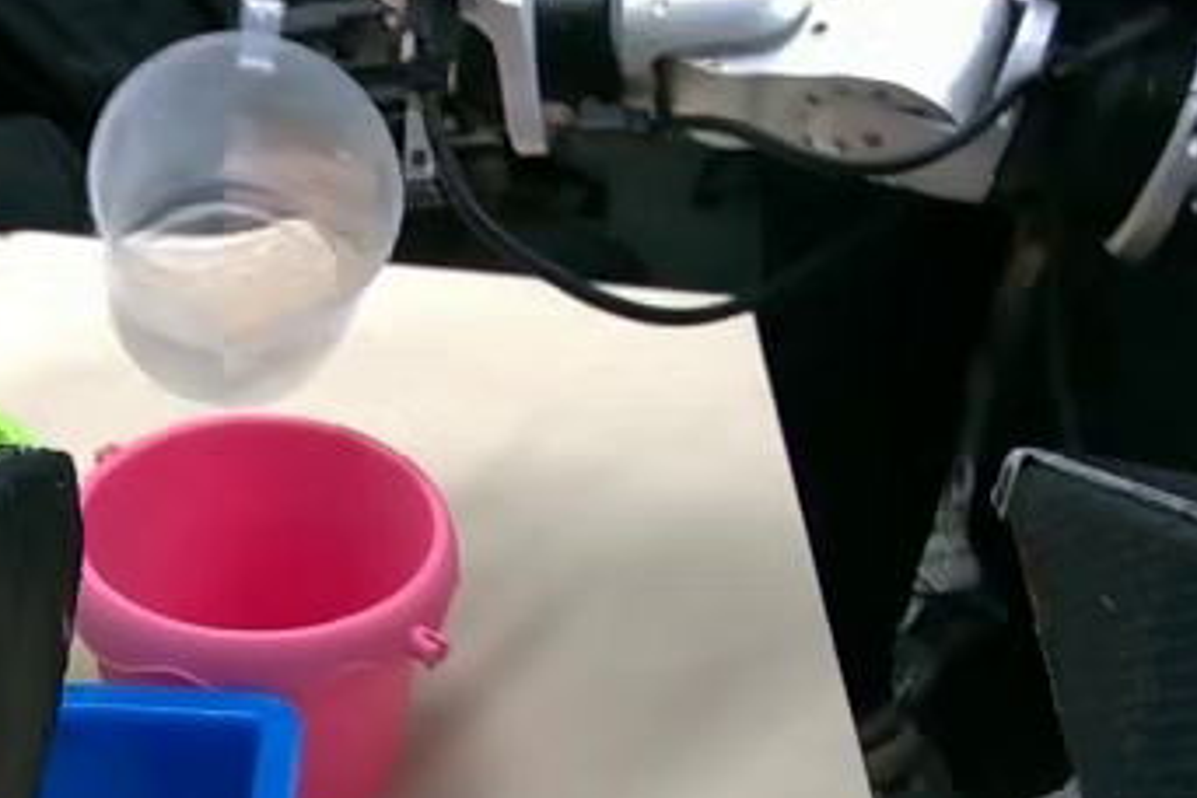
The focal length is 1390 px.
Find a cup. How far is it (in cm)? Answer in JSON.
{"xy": [246, 201], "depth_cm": 41.1}
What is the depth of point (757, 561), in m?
0.502
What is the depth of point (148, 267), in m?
0.408
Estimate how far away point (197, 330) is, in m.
0.421
